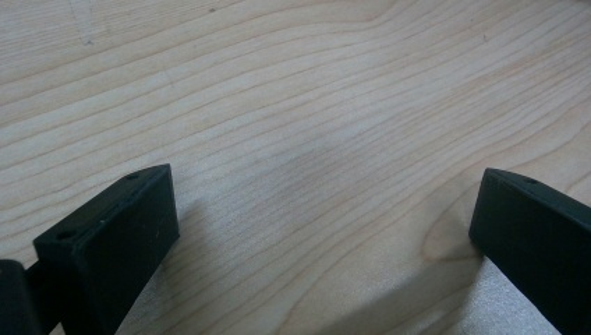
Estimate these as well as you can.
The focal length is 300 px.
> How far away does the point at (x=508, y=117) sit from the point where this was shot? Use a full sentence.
The z-distance from the camera to the point at (x=508, y=117) is 0.117 meters.
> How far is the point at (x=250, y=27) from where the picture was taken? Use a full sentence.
In this image, the depth of the point at (x=250, y=27) is roughly 0.136 meters.
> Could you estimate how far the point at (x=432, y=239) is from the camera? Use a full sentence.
From the lens, the point at (x=432, y=239) is about 0.098 meters away.
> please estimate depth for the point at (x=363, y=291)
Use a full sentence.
Measured from the camera, the point at (x=363, y=291) is 0.091 meters away.
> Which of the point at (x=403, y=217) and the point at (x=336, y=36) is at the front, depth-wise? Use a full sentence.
Between the point at (x=336, y=36) and the point at (x=403, y=217), the nearer to the camera turns out to be the point at (x=403, y=217).
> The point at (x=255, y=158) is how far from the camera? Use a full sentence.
The point at (x=255, y=158) sits 0.109 meters from the camera.
